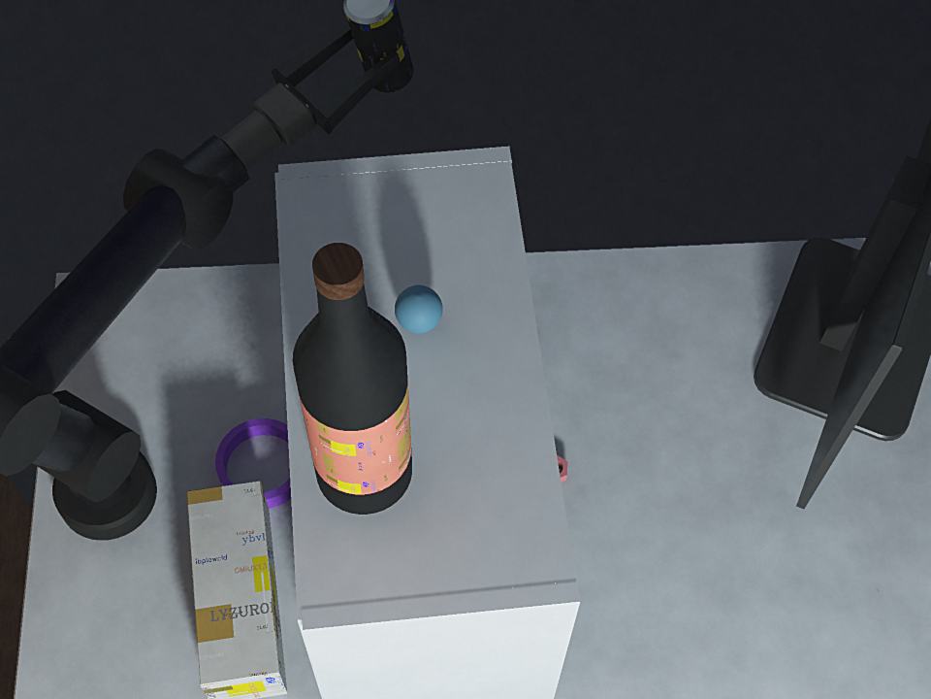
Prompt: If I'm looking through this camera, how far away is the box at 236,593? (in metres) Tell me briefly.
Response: 1.262 m from the camera.

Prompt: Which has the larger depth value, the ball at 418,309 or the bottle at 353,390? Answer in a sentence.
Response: It's the ball.

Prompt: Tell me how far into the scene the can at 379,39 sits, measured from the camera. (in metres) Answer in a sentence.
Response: Its depth is about 1.393 m.

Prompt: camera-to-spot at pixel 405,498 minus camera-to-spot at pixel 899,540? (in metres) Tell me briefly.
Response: Looks like -0.324 m.

